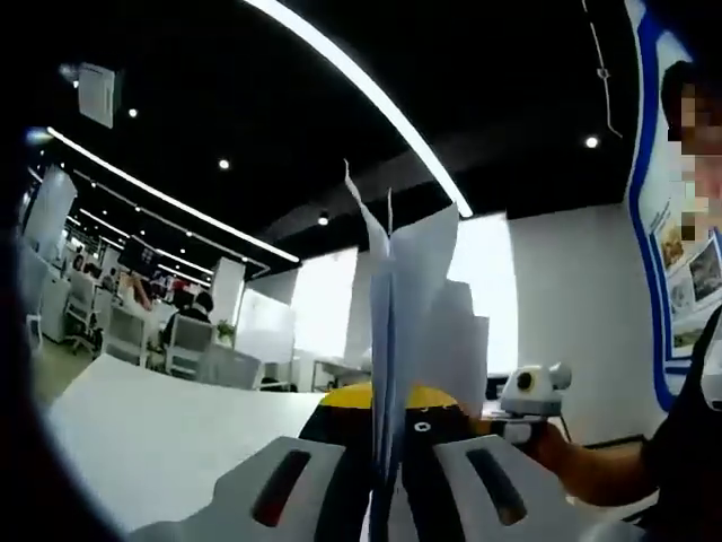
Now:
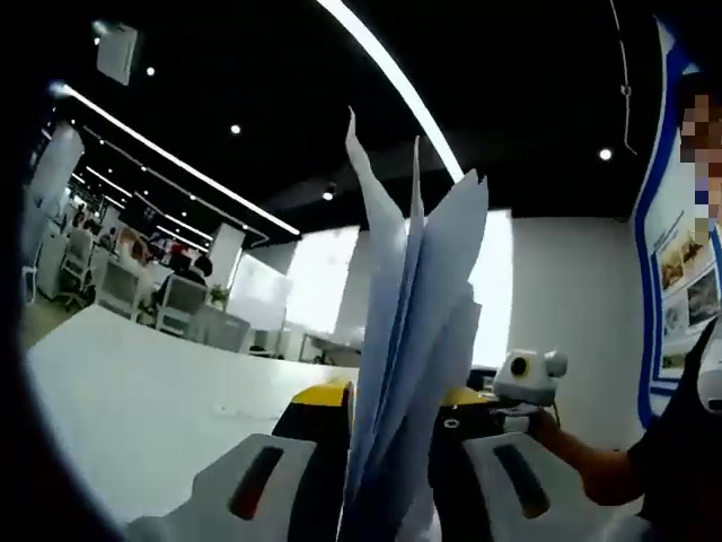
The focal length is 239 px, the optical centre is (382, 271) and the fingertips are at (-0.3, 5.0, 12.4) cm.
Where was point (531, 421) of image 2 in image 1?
[534, 430]
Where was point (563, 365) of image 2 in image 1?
[567, 377]
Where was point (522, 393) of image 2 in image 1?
[528, 407]
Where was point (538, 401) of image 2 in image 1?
[544, 413]
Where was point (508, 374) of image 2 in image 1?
[514, 389]
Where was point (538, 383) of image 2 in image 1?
[544, 395]
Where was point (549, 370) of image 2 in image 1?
[554, 383]
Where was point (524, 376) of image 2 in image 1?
[529, 390]
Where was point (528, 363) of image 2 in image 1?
[533, 377]
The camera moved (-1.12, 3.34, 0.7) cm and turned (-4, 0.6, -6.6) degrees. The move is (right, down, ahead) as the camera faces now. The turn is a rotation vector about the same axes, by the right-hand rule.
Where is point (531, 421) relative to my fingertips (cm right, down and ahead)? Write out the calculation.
Match in image 1: (534, 430)
Lens distortion: too large to triangulate
Depth by eye ~ 18.8 cm
Right of the camera ~ 16.8 cm
Down from the camera ~ 16.8 cm
From the fingertips = (right, down, depth) - fingertips = (16.8, 16.8, 18.8) - (-0.3, 5.0, 12.4) = (17.1, 11.8, 6.4) cm
If I closed now, would that point be between the fingertips? no
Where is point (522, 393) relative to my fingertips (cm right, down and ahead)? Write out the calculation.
Match in image 1: (528, 407)
Lens distortion: too large to triangulate
Depth by eye ~ 21.8 cm
Right of the camera ~ 16.6 cm
Down from the camera ~ 14.4 cm
From the fingertips = (right, down, depth) - fingertips = (16.6, 14.4, 21.8) - (-0.3, 5.0, 12.4) = (16.9, 9.4, 9.4) cm
If I closed now, would that point be between the fingertips? no
